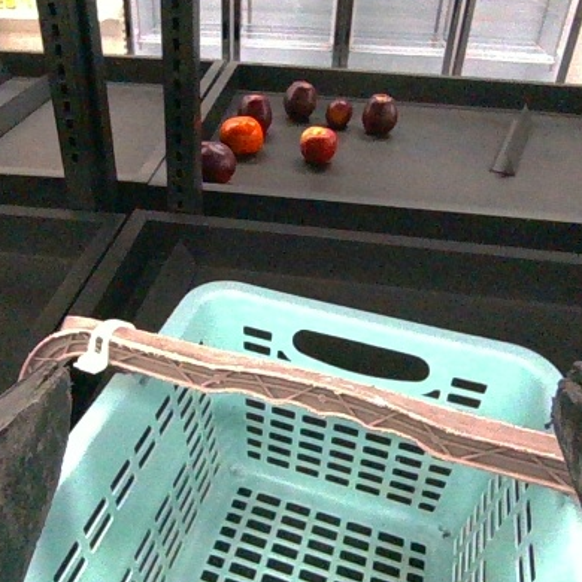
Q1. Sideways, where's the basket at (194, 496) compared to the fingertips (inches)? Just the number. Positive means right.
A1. -2.3

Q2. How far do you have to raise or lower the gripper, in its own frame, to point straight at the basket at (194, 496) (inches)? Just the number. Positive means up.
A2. -13.4

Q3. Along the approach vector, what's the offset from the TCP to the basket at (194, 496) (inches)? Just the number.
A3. 9.4

